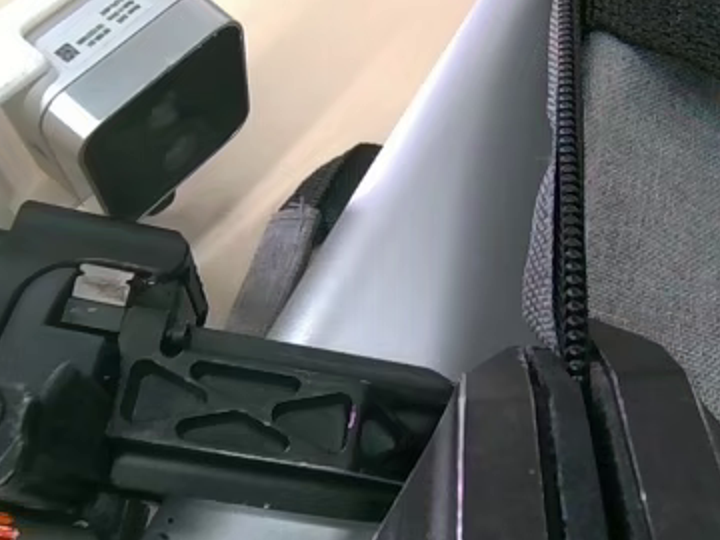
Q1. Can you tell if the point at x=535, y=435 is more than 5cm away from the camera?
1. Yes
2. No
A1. 1

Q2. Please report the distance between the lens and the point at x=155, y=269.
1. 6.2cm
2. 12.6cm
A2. 2

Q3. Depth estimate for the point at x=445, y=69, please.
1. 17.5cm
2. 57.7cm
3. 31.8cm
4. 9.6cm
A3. 1

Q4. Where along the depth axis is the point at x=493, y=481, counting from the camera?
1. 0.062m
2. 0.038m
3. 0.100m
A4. 1

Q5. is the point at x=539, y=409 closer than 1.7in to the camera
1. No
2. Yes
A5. 1

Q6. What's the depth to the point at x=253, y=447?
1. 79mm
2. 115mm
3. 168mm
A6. 2

